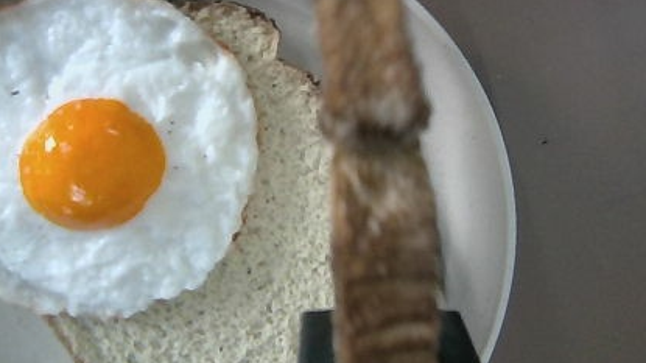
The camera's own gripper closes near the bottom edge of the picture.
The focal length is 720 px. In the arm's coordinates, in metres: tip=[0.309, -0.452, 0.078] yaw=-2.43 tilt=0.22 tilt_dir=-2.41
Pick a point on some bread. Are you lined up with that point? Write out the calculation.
Bread: at (375, 111)
Where the gripper would land: (319, 267)
Offset right in the picture ≈ -0.009 m, ignoring height (the point only appears right of the landing spot because of the viewpoint)
Offset up in the picture ≈ 0.060 m
Picture right, in the arm's axes = (cos(yaw), sin(yaw)) = (cos(-2.43), sin(-2.43)) = (-0.757, -0.653)
Picture up, in the arm's axes = (-sin(yaw), cos(yaw)) = (0.653, -0.757)
Move = offset right × picture right + offset up × picture up = -0.009 × (-0.757, -0.653) + 0.060 × (0.653, -0.757) = (0.046, -0.040) m
Target = tip + move = (0.309, -0.452) + (0.046, -0.040) = (0.355, -0.492) m
Length of the move = √(0.046² + (-0.040)²) = 0.061 m
Lined up (within 0.02 m)? 0.061 ≥ 0.02, so no
